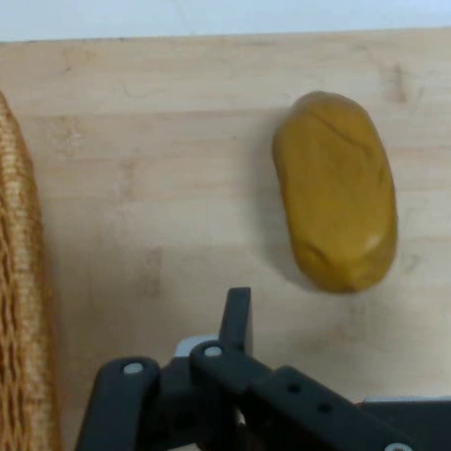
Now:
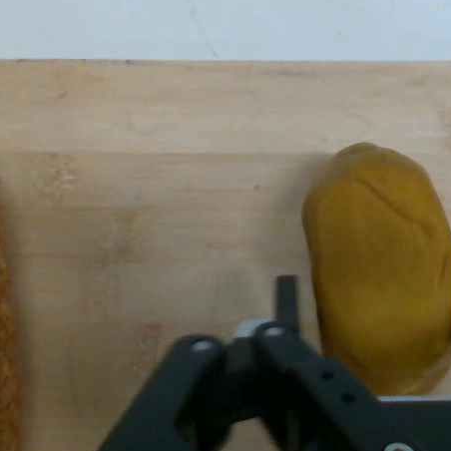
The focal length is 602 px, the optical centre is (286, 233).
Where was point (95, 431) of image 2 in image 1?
[113, 333]
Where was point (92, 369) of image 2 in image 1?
[108, 286]
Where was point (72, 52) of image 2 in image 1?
[73, 33]
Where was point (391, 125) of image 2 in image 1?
[341, 82]
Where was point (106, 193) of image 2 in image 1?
[109, 147]
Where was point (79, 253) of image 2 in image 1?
[91, 196]
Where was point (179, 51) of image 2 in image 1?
[163, 29]
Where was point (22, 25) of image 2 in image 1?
[29, 13]
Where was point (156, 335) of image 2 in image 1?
[158, 257]
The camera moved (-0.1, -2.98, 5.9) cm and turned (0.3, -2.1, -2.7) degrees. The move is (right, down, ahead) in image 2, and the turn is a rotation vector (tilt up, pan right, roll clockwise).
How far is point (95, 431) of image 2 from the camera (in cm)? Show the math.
Match in image 1: (113, 333)
Lens distortion: small
With the camera's turn undone = (113, 333) rotated by (-0.3, 2.1, 2.7) degrees = (132, 328)
Parallax in y = 328 - 431 = -103 px
Pixels from centre = 328 - 233 = 95 px
Depth = (focal length · move down - pixels from centre · move ahead) / parallax = (602 · (-2.98) - 95 · 5.9) / (-103) = (-1793.96 - 560.5) / (-103) = -2354.46 / (-103) = 22.9 cm
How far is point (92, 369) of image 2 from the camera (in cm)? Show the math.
Match in image 1: (108, 286)
Lens distortion: small
With the camera's turn undone = (108, 286) rotated by (-0.3, 2.1, 2.7) degrees = (129, 281)
Parallax in y = 281 - 369 = -88 px
Pixels from centre = 281 - 233 = 48 px
Depth = (focal length · move down - pixels from centre · move ahead) / parallax = (602 · (-2.98) - 48 · 5.9) / (-88) = (-1793.96 - 283.2) / (-88) = -2077.16 / (-88) = 23.6 cm
